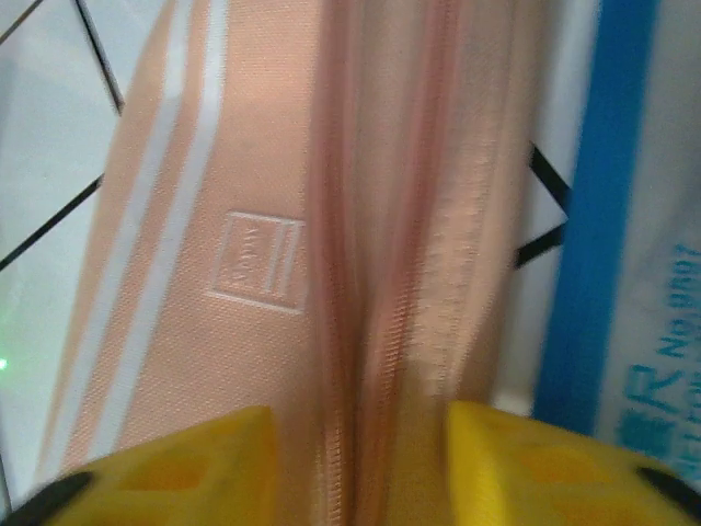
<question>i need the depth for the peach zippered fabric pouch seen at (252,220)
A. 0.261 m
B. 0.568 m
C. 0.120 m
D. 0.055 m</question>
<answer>C. 0.120 m</answer>
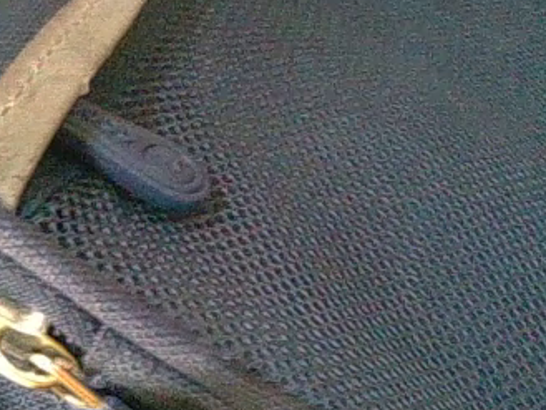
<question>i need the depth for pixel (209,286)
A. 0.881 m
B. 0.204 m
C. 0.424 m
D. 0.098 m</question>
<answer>D. 0.098 m</answer>
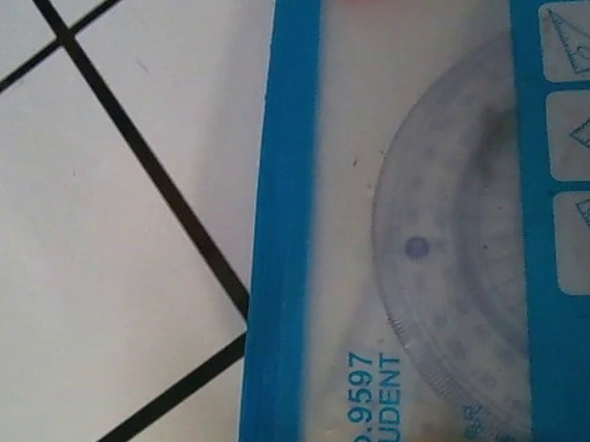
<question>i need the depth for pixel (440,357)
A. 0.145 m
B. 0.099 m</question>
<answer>B. 0.099 m</answer>
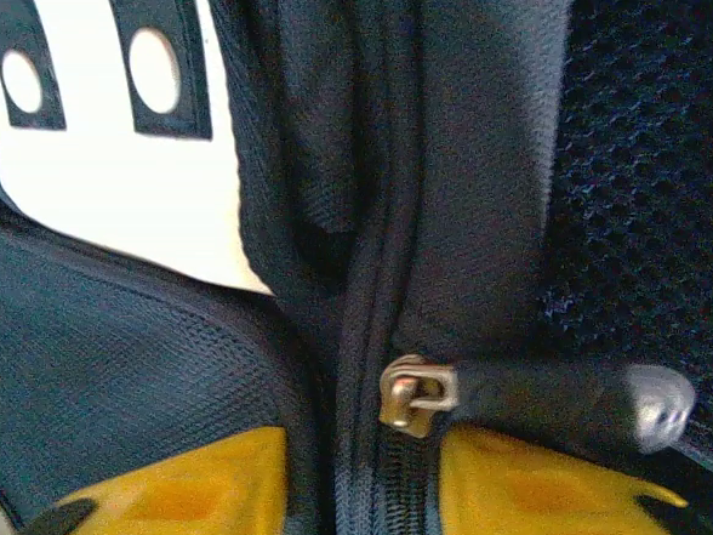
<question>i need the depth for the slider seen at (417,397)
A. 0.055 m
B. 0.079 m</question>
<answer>B. 0.079 m</answer>
